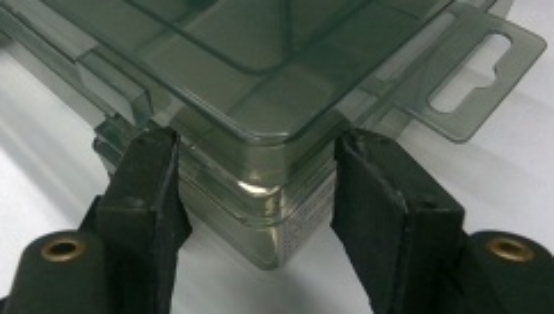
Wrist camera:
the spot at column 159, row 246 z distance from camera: 2.8 in.
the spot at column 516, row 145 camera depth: 6.1 in.
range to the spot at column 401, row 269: 3.0 in.
